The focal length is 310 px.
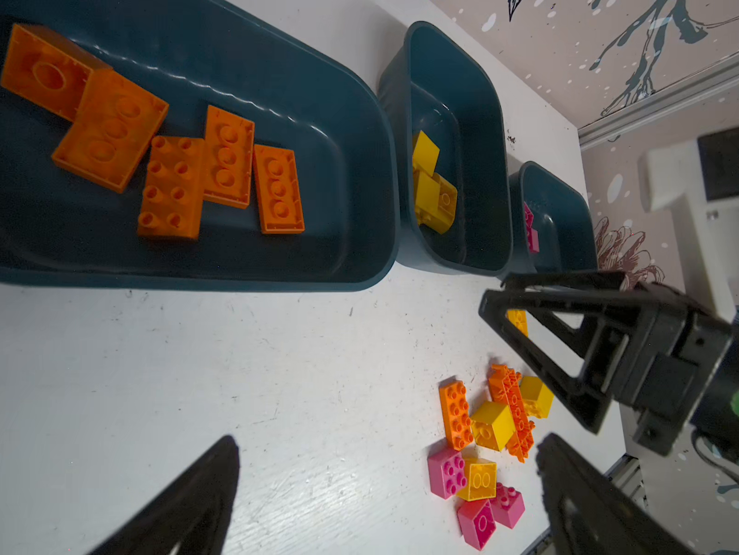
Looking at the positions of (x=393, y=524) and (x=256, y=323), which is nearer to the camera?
(x=256, y=323)

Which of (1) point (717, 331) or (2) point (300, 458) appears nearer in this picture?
(1) point (717, 331)

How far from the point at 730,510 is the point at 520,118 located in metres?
0.783

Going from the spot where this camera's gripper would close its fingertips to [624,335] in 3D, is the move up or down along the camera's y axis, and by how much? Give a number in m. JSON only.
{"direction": "up", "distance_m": 0.023}

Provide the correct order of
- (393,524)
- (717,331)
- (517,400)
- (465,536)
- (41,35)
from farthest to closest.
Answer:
(517,400) > (465,536) > (393,524) > (41,35) > (717,331)

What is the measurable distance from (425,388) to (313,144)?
9.93 inches

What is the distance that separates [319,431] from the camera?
259 millimetres

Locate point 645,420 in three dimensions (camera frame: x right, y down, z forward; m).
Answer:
(0.131, 0.063, 0.141)

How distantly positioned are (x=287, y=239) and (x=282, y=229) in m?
0.013

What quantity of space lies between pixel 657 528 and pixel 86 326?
10.02 inches

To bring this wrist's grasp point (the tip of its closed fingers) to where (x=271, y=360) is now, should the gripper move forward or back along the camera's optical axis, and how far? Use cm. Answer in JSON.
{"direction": "forward", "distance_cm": 14.9}

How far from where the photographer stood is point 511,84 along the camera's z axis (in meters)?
0.555

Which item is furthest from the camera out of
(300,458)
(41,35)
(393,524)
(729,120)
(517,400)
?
(729,120)

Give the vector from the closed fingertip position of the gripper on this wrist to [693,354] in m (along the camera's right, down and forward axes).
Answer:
(0.138, -0.017, 0.034)

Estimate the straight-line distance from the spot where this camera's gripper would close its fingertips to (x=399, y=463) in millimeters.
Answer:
235

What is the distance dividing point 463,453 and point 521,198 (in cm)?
29.3

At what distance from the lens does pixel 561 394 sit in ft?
0.517

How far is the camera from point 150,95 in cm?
20.8

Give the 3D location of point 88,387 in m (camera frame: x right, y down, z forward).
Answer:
(-0.157, 0.057, 0.186)

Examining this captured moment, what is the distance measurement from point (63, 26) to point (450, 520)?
18.74 inches

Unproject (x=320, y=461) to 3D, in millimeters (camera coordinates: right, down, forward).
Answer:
(-38, 138, 255)

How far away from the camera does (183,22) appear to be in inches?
7.76

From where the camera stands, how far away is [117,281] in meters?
0.145

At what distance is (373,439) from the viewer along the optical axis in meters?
0.286

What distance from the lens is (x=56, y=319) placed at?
0.599 feet

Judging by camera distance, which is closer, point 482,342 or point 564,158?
point 482,342

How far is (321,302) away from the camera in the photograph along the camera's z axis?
0.901 feet
